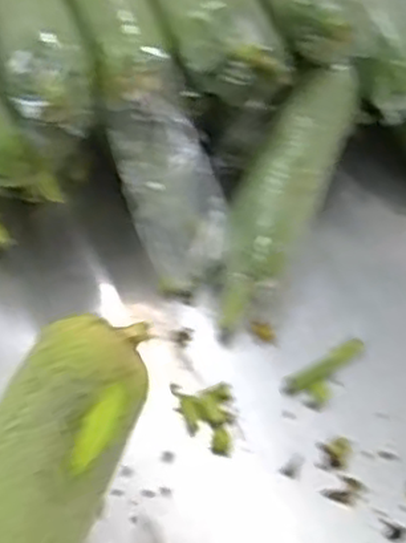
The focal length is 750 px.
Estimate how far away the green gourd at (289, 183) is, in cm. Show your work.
Opposite edges: (350, 66), (219, 324)
Real span ≈ 22.7 cm
Span in pixels = sqrt((350 - 219)^2 + (324 - 66)^2) = 289 px
Depth = focal length * real span / span in pixels = 750 * 22.7 / 289 = 58.9 cm
